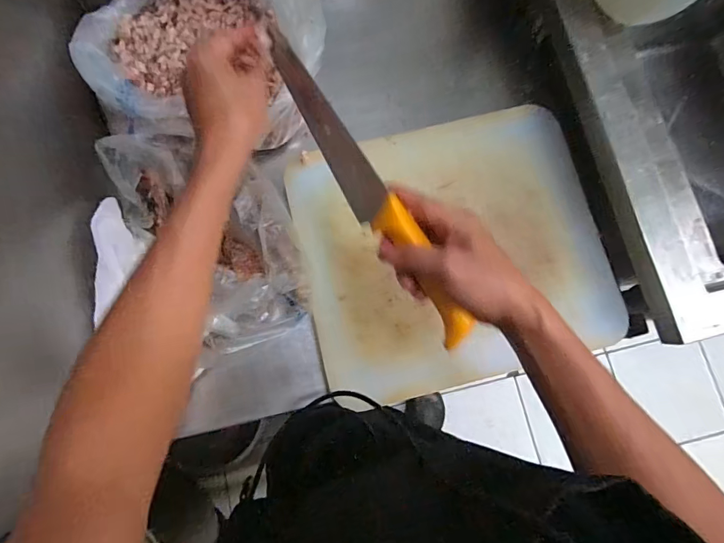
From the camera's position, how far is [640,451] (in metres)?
0.306

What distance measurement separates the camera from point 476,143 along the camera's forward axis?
1.866 ft

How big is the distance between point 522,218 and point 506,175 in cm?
6.1

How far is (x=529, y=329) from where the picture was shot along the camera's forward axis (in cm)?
33.1

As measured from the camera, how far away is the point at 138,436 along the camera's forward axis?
0.909 feet

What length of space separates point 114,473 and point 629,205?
1.892 ft

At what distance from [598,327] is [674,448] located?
0.794ft

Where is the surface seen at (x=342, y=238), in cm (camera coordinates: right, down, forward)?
(-2.7, -4.4, 54.6)

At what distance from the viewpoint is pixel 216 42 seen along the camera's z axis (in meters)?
0.335

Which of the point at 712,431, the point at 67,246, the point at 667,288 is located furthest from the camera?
the point at 712,431

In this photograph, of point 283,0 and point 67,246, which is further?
point 283,0

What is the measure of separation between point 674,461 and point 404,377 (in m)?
0.280

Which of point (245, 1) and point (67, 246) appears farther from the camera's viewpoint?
point (245, 1)

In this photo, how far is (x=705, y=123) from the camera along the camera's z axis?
890mm

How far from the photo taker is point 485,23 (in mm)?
610

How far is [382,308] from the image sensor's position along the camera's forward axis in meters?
0.548

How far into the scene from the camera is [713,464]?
131.2cm

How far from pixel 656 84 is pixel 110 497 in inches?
45.03

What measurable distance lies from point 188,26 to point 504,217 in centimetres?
48.5

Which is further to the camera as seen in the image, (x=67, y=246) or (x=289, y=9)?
(x=289, y=9)

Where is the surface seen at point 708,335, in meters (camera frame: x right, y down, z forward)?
(0.392, 0.071, 0.494)

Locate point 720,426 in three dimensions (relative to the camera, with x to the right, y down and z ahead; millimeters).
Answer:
(1048, 449, 1297)

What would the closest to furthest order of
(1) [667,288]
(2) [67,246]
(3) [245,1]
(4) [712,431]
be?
(2) [67,246] < (1) [667,288] < (3) [245,1] < (4) [712,431]
